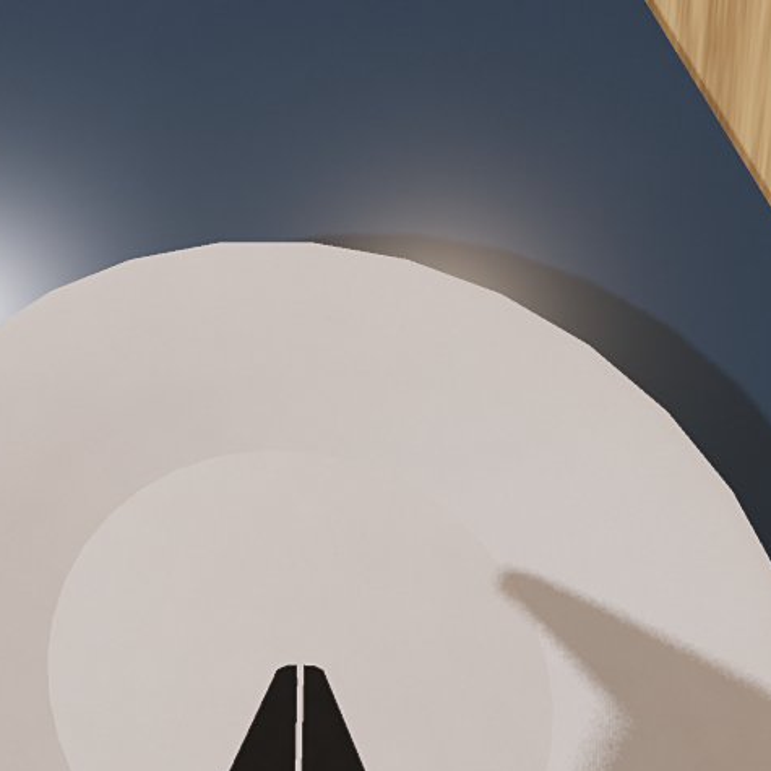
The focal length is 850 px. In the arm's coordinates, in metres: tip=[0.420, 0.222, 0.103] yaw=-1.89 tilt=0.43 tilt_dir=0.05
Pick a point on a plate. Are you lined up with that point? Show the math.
Plate: at (302, 525)
Spot straight below the gripper: (339, 571)
Offset right in the picture ≈ -0.008 m
Offset up in the picture ≈ 0.009 m
Picture right, in the arm's axes = (cos(yaw), sin(yaw)) = (cos(-1.89), sin(-1.89)) = (-0.314, -0.949)
Picture up, in the arm's axes = (-sin(yaw), cos(yaw)) = (0.949, -0.314)
Move = offset right × picture right + offset up × picture up = -0.008 × (-0.314, -0.949) + 0.009 × (0.949, -0.314) = (0.011, 0.005) m
Goal = tip + move = (0.420, 0.222) + (0.011, 0.005) = (0.431, 0.227) m
Length of the move = √(0.011² + 0.005²) = 0.012 m
Lined up (within 0.02 m)? 0.012 < 0.02, so yes
